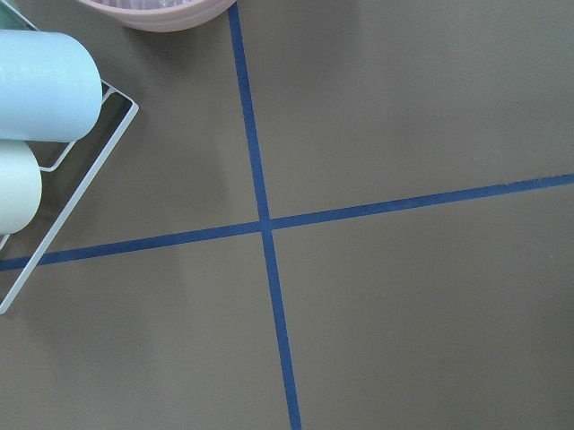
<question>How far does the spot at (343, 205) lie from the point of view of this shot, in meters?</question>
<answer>0.39 meters</answer>
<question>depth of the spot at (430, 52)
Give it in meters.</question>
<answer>0.39 meters</answer>
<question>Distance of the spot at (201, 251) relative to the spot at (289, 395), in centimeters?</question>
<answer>15 centimeters</answer>
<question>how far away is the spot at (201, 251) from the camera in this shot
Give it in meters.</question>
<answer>0.38 meters</answer>
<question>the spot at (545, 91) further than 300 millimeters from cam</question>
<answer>yes</answer>
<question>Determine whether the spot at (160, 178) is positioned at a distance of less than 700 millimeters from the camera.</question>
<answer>yes</answer>
